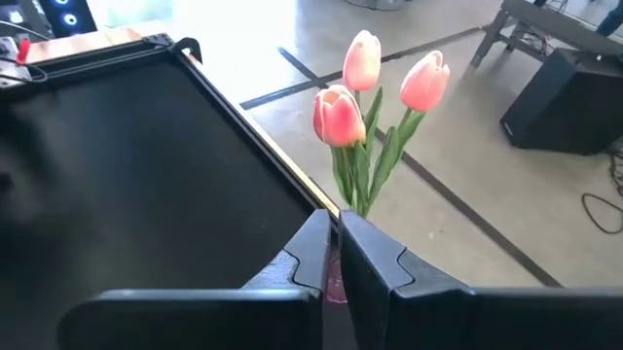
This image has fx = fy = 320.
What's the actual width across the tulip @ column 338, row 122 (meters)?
~0.03 meters.
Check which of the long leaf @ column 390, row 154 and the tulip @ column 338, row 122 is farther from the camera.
The long leaf.
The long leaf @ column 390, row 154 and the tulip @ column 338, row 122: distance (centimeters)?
~10 centimeters.
